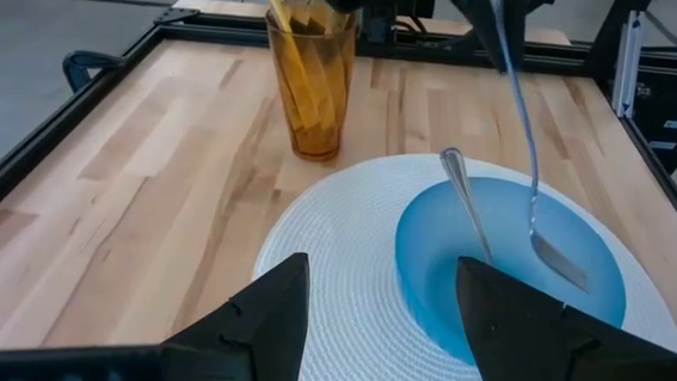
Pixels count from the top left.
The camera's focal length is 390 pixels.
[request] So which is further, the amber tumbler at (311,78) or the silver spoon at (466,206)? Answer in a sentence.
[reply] Of the amber tumbler at (311,78) and the silver spoon at (466,206), the more remote from the camera is the amber tumbler.
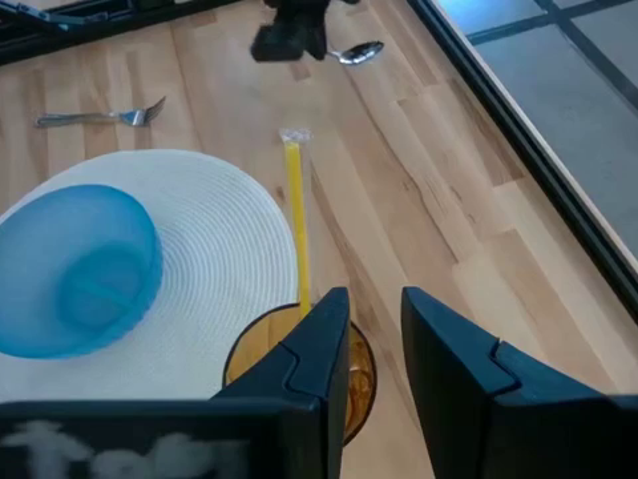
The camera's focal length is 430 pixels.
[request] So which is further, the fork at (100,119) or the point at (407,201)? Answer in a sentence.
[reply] Of the fork at (100,119) and the point at (407,201), the more remote from the camera is the fork at (100,119).
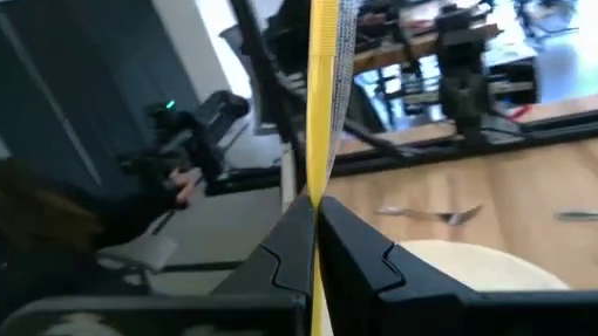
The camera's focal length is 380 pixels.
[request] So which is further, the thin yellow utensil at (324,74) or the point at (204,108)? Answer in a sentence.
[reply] Of the thin yellow utensil at (324,74) and the point at (204,108), the more remote from the camera is the point at (204,108).
